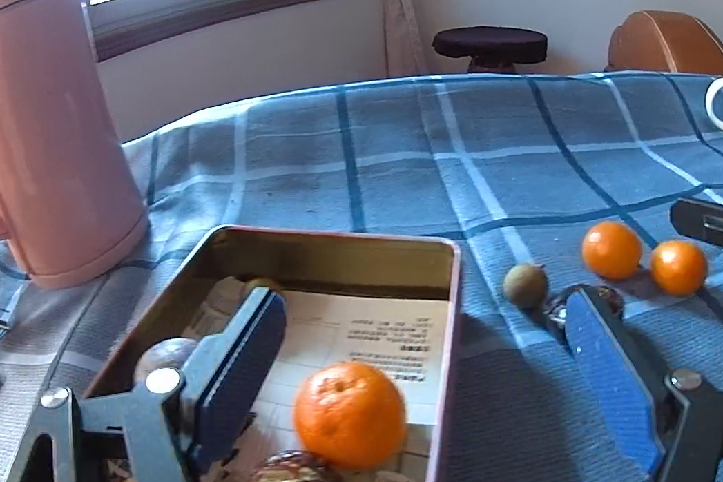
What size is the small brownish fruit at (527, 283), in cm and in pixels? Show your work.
Real span ≈ 2.6 cm
Edges: (512, 303), (541, 266)
Apparent span = √((541 − 512)² + (303 − 266)²) = 47 px
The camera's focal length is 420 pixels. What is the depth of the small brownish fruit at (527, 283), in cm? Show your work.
Distance from the camera = focal length × real span / apparent span = 420 × 2.6 / 47 = 23.2 cm
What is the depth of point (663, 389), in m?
0.071
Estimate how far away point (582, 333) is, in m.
0.109
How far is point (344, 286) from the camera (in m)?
0.249
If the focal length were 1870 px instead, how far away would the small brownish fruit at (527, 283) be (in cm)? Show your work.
Distance from the camera = focal length × real span / apparent span = 1870 × 2.6 / 47 = 103.4 cm
